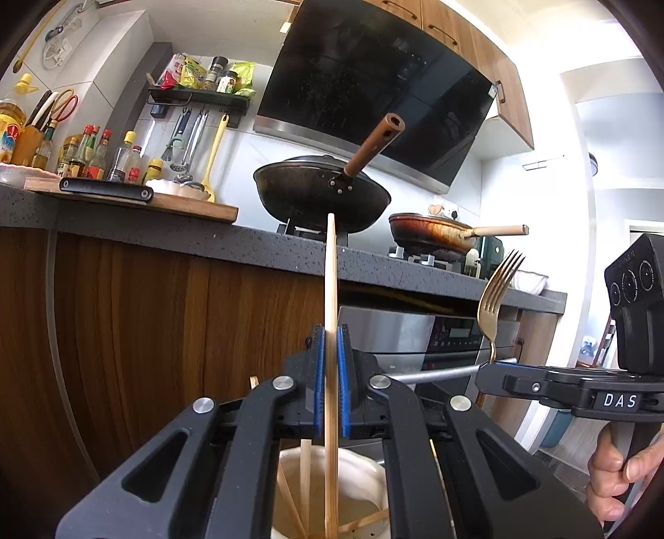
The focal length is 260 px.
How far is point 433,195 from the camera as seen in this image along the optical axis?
1114 mm

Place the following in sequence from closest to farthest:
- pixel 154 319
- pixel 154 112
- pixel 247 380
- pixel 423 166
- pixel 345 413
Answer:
pixel 345 413 → pixel 154 319 → pixel 247 380 → pixel 154 112 → pixel 423 166

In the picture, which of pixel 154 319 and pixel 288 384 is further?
pixel 154 319

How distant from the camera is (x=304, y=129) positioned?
811 millimetres

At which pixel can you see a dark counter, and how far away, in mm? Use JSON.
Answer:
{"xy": [249, 245], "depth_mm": 297}

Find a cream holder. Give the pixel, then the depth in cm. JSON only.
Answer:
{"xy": [357, 469], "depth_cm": 12.0}

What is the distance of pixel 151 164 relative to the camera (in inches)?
25.36

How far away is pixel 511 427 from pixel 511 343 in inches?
19.85

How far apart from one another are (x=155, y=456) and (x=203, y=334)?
30.0 cm

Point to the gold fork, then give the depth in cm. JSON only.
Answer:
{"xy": [496, 299], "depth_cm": 13.9}

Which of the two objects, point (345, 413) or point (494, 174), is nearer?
point (345, 413)

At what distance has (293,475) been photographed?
0.114 metres

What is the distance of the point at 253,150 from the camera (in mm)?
827

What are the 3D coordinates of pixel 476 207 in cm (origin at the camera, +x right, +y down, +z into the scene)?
(82.3, -36.2, 122.2)

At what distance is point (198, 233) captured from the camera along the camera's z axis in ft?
0.899

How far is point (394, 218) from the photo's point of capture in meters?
0.805

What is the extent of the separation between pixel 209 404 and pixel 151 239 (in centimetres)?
27.2

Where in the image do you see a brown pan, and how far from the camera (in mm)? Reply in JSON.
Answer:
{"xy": [432, 232], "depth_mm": 705}

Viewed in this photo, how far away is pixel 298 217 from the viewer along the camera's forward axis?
569 mm

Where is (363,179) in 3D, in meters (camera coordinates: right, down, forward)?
(0.073, -0.194, 0.508)

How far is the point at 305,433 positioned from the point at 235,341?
0.965 feet

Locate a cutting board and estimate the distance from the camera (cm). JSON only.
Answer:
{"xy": [186, 207], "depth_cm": 23.8}

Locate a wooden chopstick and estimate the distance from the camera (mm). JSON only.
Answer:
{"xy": [331, 286], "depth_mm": 135}
